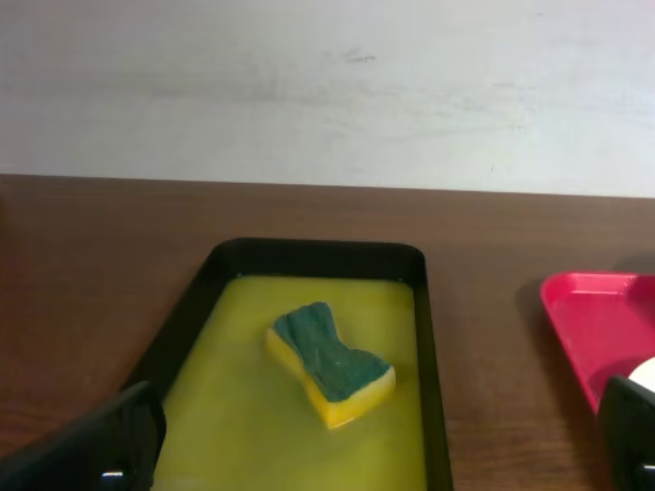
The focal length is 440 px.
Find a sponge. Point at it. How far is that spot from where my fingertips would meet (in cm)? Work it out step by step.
Where the fingertips would meet: at (380, 403), depth ≈ 9.5 cm
Sponge: at (348, 379), depth ≈ 27.8 cm
Forward = object depth - fingertip depth = 27.8 - 9.5 = 18.3 cm
Right of the fingertips ≈ -2.2 cm
Down from the fingertips ≈ 5.0 cm
Distance = sqrt(forward^2 + right^2 + down^2) = sqrt(18.3^2 + (-2.2)^2 + 5.0^2) = 19.1 cm
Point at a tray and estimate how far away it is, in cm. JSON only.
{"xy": [621, 322], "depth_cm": 38.3}
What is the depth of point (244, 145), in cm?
58.5
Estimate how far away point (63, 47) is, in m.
0.523
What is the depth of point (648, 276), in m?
0.418
